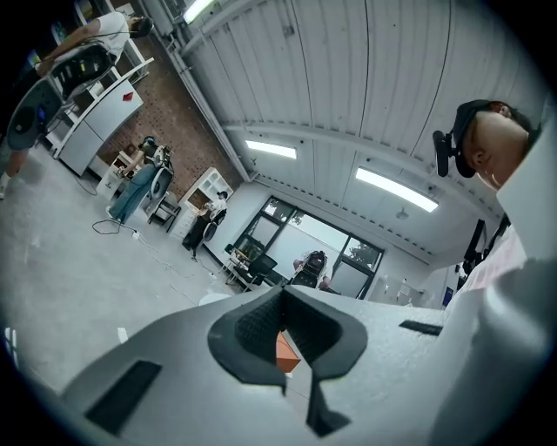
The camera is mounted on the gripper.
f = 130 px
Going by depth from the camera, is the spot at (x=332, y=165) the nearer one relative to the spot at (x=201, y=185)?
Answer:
Yes.
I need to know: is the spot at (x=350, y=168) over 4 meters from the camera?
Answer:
No.
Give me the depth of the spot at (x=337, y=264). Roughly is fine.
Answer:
3.1 meters.
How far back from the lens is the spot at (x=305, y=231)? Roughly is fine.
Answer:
3.6 meters.
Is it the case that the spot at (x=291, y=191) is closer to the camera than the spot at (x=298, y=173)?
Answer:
No.
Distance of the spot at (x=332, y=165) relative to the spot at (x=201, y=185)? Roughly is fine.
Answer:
3.2 meters.
